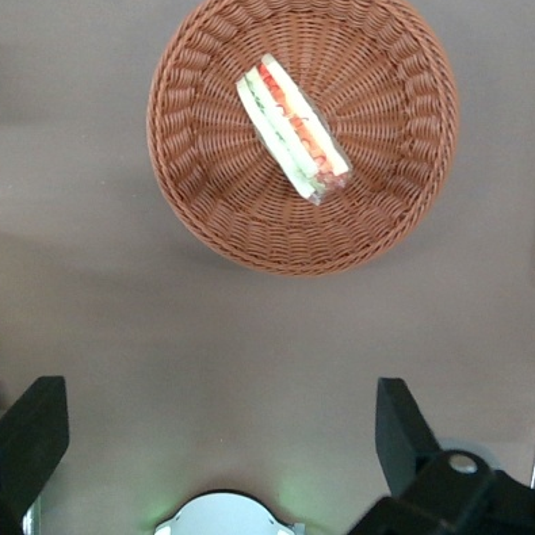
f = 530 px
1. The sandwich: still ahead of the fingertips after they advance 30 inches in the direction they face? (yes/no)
No.
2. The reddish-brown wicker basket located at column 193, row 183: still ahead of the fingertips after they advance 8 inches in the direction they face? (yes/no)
Yes.
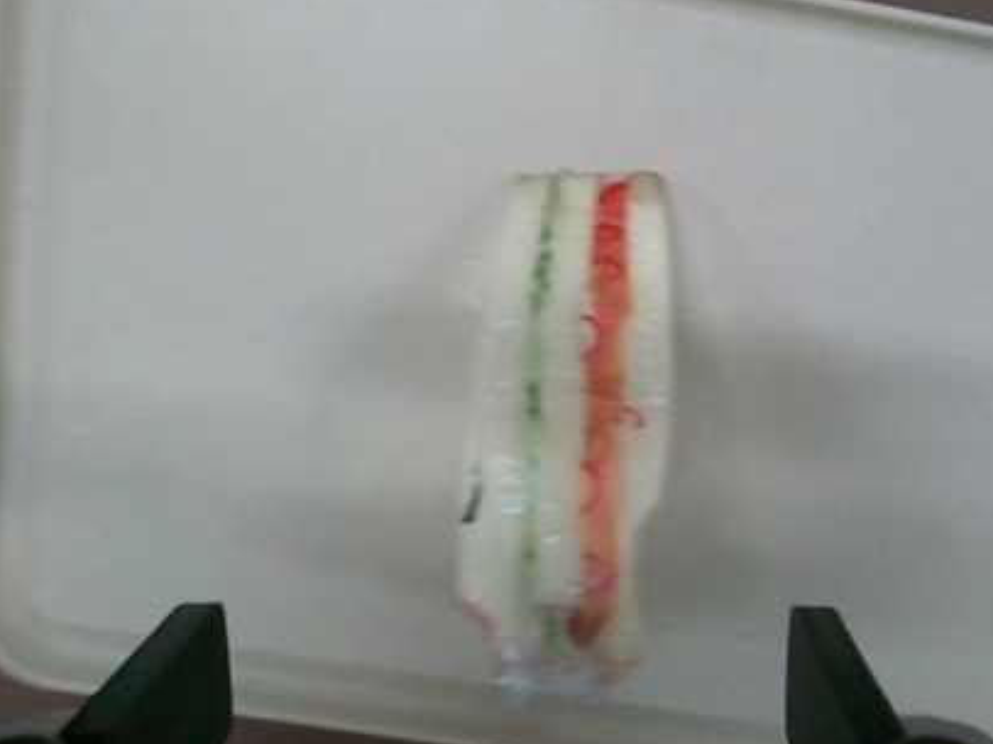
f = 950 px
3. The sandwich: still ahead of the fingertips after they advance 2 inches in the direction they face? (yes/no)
Yes.
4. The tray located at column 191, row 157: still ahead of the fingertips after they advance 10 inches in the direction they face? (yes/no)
No.
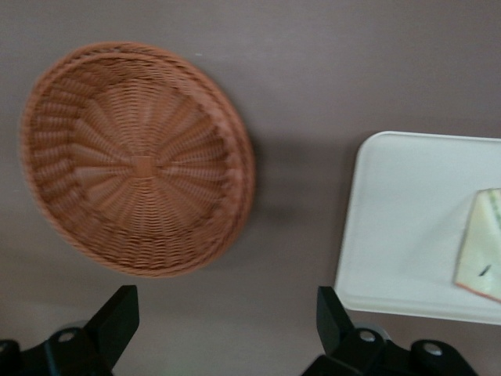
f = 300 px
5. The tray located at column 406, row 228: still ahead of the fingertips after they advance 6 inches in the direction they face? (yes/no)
Yes.
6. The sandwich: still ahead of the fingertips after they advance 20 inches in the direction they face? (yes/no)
No.
